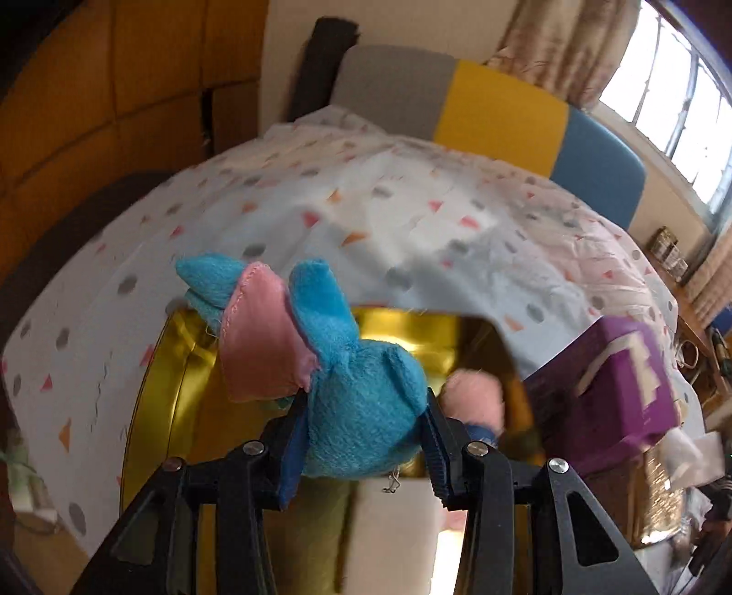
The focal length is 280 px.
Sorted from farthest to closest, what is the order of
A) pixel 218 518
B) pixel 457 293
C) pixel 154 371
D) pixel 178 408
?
pixel 457 293
pixel 178 408
pixel 154 371
pixel 218 518

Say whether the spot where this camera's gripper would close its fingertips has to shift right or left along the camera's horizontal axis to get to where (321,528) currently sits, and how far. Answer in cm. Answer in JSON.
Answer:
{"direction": "left", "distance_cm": 2.8}

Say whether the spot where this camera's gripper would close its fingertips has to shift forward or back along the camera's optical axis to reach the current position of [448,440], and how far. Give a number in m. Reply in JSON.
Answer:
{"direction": "back", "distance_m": 0.051}

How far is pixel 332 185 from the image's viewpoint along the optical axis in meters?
0.405

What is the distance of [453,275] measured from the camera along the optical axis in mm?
331

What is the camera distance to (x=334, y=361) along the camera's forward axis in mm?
107

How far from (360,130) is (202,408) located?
0.847m

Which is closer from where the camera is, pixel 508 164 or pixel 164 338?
pixel 164 338

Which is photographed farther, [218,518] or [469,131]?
[469,131]

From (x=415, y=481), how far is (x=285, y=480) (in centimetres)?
11.6

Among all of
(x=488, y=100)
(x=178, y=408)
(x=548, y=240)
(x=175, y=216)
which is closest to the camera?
(x=178, y=408)

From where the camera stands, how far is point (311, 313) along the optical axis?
113 millimetres

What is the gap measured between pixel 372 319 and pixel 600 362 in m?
0.182

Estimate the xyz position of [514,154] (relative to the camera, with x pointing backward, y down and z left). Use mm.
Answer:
(-652, -502, -459)

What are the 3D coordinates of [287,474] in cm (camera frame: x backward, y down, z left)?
(-6.8, 4.3, 2.1)

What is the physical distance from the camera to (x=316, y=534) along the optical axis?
0.483 feet

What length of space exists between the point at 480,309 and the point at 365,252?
0.486 ft

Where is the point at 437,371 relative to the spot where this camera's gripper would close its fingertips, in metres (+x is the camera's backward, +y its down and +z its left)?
(-0.116, 0.012, -0.068)

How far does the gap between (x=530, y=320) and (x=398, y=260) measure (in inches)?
7.38

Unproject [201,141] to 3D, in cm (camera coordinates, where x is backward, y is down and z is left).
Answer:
(-81.3, -70.7, 64.2)

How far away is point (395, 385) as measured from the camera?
0.331 ft

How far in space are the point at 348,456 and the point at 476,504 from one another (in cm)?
6.2

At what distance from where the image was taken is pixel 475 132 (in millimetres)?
657

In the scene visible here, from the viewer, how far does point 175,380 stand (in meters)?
0.189

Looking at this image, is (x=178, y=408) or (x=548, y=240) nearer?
(x=178, y=408)

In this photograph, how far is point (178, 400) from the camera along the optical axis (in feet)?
0.619

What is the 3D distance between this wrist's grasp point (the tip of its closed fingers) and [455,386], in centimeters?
10.1
